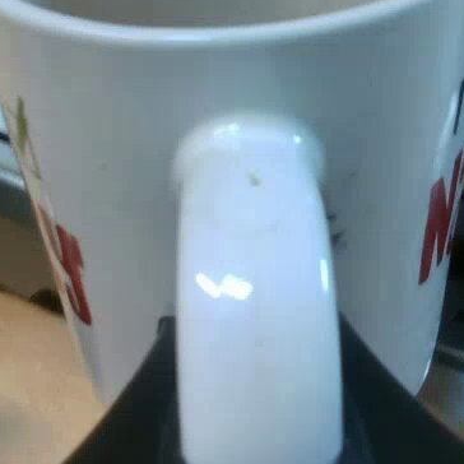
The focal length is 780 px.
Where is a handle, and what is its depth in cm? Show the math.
Pixel: (258, 325)
Opposite edges: (177, 302), (334, 297)
Apparent size = √((334 − 177)² + (302 − 297)²) = 157 px
True size ≈ 1.7 cm
Depth = focal length × true size ÷ apparent size = 780 × 1.7 ÷ 157 = 8.4 cm
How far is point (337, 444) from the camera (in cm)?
8.0
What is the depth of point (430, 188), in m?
0.14
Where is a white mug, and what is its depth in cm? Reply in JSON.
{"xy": [236, 58], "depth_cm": 9.9}
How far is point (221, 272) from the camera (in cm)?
8.4
